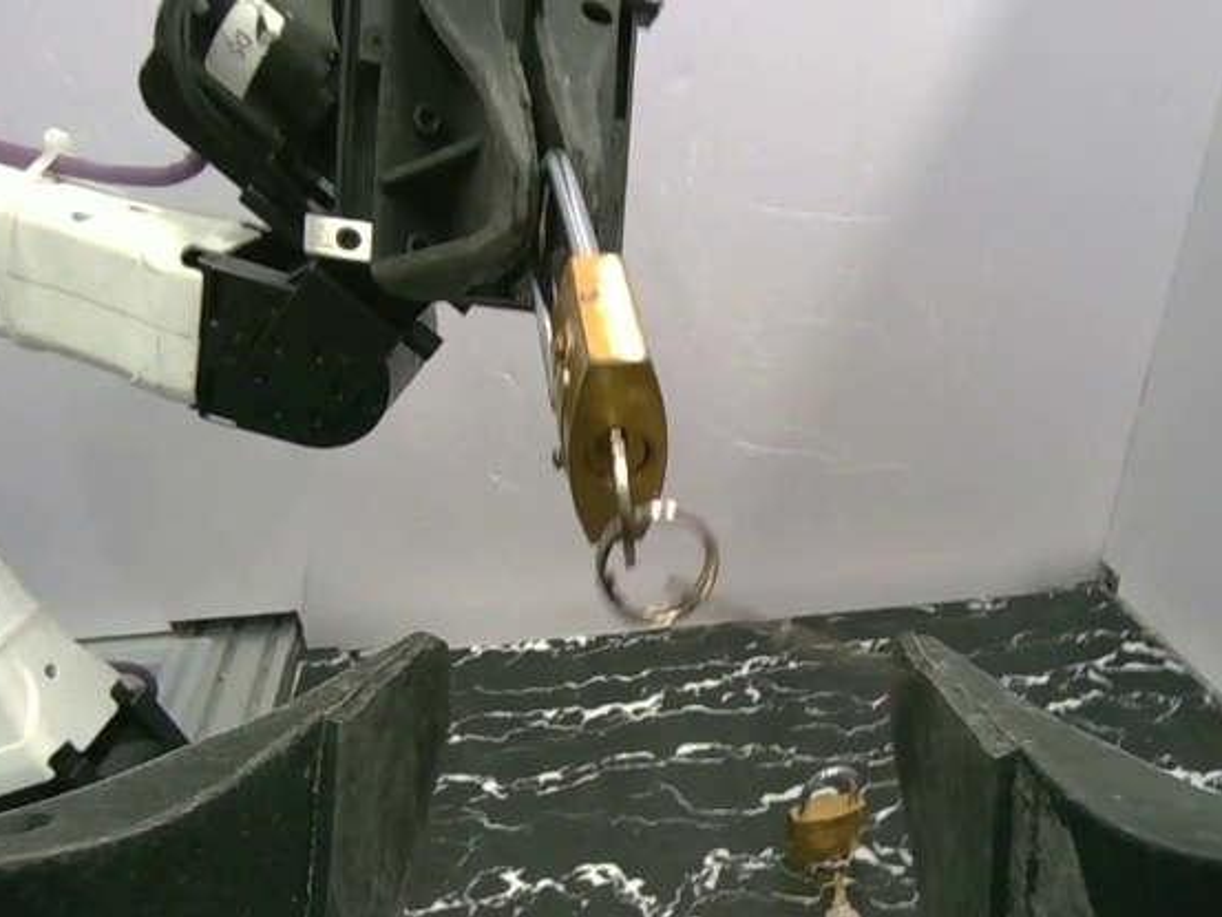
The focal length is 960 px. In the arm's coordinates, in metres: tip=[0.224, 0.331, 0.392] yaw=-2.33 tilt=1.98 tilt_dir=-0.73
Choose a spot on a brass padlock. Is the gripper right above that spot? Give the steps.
Brass padlock: pixel (615, 409)
Spot straight below the gripper: below the image
Offset right in the image ≈ -0.007 m
Offset up in the image ≈ -0.015 m, after correcting for the viewing angle (in raw pixels, the point is above the landing spot)
Image right, in the arm's axes = (cos(yaw), sin(yaw)) = (cos(-2.33), sin(-2.33)) = (-0.688, -0.725)
Image up, in the arm's axes = (-sin(yaw), cos(yaw)) = (0.725, -0.688)
Move = offset right * image right + offset up * image up = -0.007 * (-0.688, -0.725) + (-0.015) * (0.725, -0.688) = (-0.006, 0.015) m
Goal = tip + move = (0.224, 0.331) + (-0.006, 0.015) = (0.218, 0.346) m
Distance to move = sqrt((-0.006)^2 + 0.015^2) = 0.016 m
Lined up (within 0.02 m)? 0.016 < 0.02, so yes
